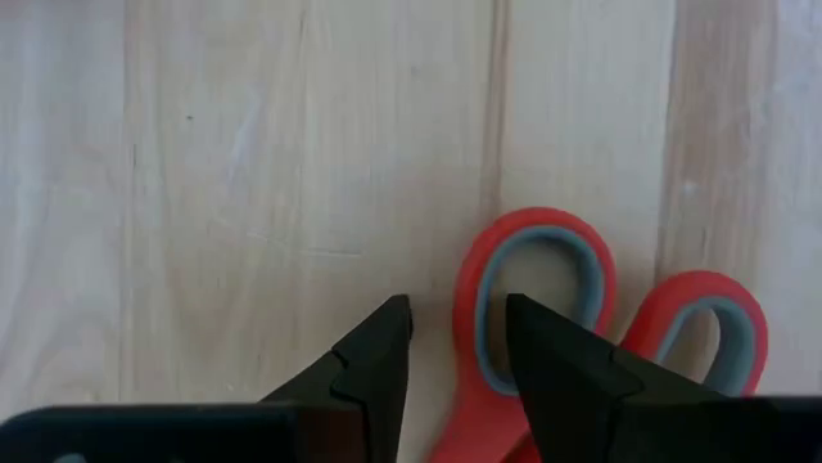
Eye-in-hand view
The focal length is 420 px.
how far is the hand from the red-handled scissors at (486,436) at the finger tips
About 0.037 m

